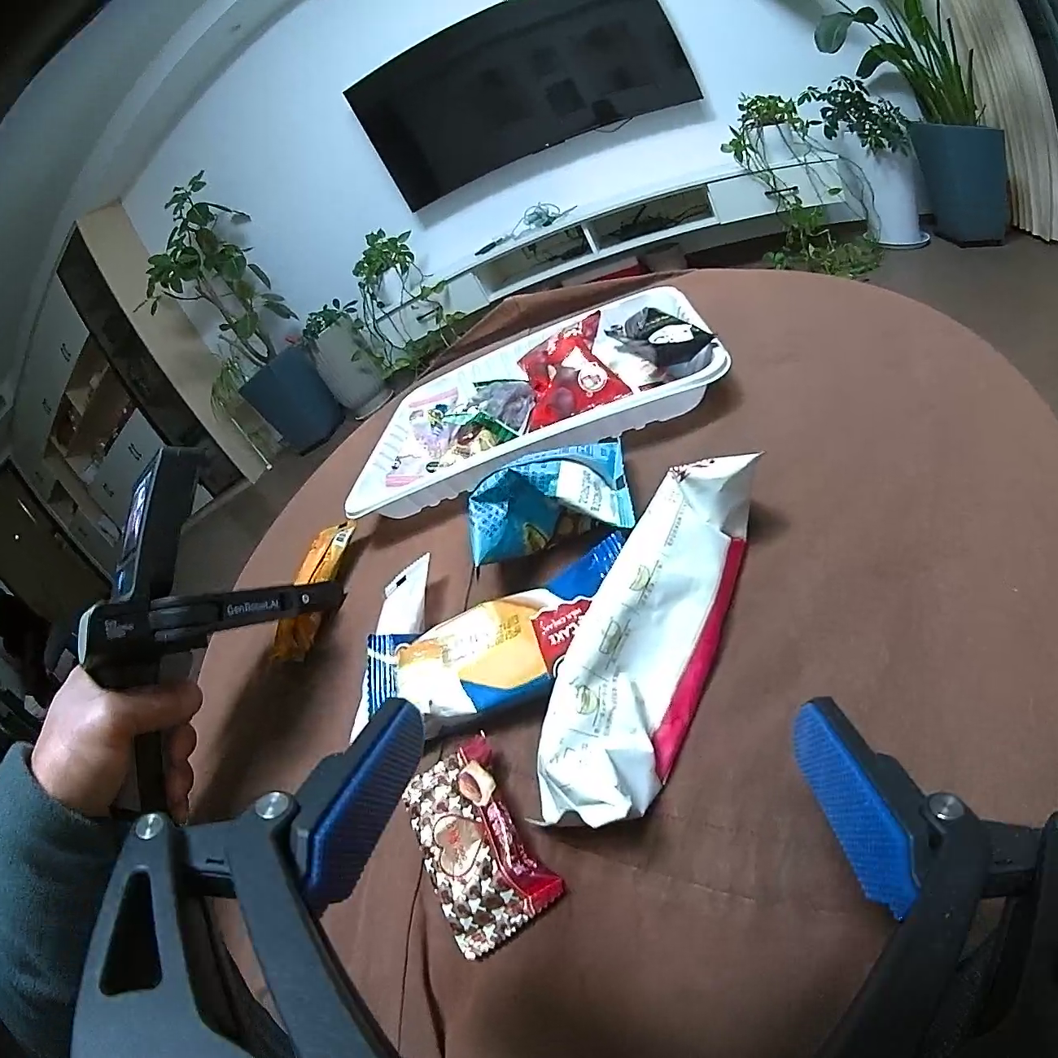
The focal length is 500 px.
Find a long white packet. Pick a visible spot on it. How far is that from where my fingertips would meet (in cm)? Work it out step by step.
Where the fingertips would meet: at (606, 702), depth ≈ 12.9 cm
Long white packet: at (633, 674), depth ≈ 17.3 cm
Forward = object depth − fingertip depth = 17.3 − 12.9 = 4.4 cm
Right of the fingertips ≈ 1.0 cm
Down from the fingertips ≈ 0.2 cm
Straight-line distance = √(forward² + right² + down²) = √(4.4² + 1.0² + 0.2²) = 4.5 cm
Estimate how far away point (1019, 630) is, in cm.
13.4
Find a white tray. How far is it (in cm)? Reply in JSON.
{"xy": [674, 398], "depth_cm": 28.6}
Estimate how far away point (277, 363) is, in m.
2.116
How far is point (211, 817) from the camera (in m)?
0.213
